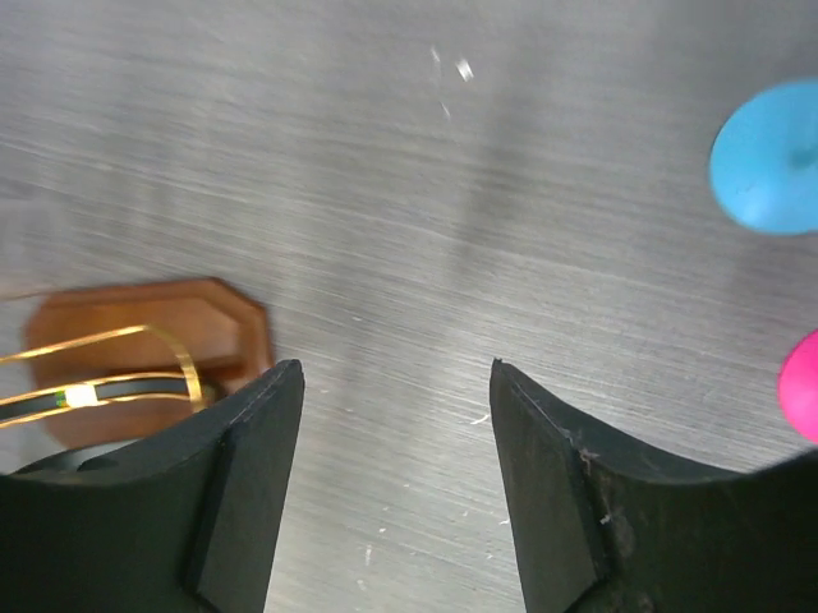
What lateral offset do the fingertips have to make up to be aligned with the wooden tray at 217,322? 123 mm to the left
